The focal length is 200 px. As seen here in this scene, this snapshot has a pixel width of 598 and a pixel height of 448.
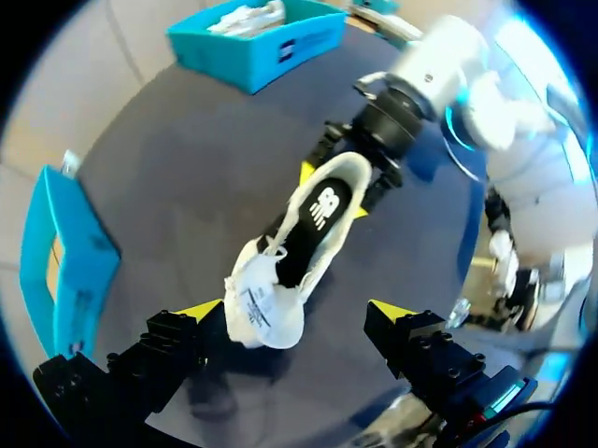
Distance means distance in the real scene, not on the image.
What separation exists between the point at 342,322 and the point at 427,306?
19.4cm

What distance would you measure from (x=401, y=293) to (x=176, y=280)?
393mm

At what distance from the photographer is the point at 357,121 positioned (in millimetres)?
178

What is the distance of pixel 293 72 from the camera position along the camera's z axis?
14.12 inches

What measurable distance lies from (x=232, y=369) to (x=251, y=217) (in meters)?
0.262

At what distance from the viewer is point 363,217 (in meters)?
0.325

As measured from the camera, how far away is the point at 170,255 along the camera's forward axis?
275 millimetres

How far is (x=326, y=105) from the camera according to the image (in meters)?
0.352

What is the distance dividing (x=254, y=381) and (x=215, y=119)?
484 millimetres

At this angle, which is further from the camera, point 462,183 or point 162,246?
point 462,183

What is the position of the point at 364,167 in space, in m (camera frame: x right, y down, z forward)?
(0.075, -0.068, 0.204)

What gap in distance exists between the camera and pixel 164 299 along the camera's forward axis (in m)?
0.262

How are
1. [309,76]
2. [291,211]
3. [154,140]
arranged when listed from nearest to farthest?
[291,211] → [154,140] → [309,76]

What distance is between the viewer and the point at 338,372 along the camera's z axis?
280mm

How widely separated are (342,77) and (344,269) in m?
0.445

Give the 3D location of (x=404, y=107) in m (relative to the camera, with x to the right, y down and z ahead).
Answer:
(0.123, -0.139, 0.172)

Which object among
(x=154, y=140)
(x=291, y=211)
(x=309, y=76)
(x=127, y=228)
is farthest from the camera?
(x=309, y=76)

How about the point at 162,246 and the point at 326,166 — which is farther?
the point at 162,246

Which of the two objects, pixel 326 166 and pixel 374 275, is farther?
pixel 374 275

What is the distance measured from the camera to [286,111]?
338 mm

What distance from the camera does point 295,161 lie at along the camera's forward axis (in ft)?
1.063

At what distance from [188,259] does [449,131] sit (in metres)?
0.500

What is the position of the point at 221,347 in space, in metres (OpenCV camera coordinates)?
(-0.123, 0.195, 0.264)
